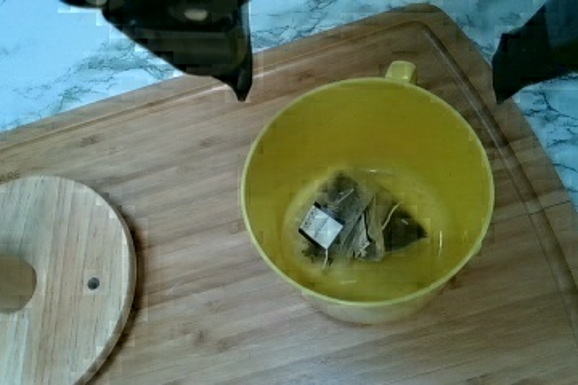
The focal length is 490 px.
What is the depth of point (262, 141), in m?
0.234
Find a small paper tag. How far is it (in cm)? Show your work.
Location: (320, 228)
Endpoints: (306, 217), (335, 237)
Apparent span = √((335 − 306)² + (237 − 217)²) = 35 px
True span ≈ 1.9 cm
Depth = focal length × true span ÷ apparent span = 490 × 1.9 ÷ 35 = 26.6 cm
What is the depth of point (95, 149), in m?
0.349
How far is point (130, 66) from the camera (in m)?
0.400
